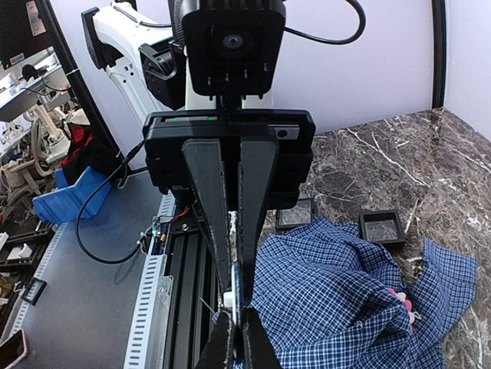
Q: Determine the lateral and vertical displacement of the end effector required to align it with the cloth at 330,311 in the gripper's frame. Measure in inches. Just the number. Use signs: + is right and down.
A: (+3.4, +4.5)
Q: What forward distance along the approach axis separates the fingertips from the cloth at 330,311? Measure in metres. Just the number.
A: 0.084
